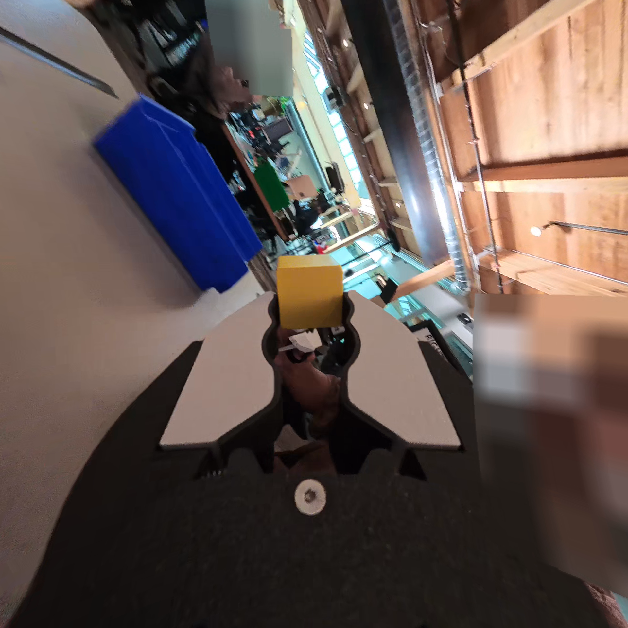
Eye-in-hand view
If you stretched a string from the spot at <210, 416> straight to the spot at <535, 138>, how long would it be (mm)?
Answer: Roughly 4180 millimeters.
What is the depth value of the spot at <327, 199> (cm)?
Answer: Somewhere near 347.8 centimeters.
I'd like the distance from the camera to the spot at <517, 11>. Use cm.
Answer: Roughly 243.9 centimeters from the viewpoint.
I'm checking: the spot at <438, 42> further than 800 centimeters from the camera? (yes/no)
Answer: No
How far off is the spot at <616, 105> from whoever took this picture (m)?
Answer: That's 2.098 meters.
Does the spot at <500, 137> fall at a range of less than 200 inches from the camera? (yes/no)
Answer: Yes
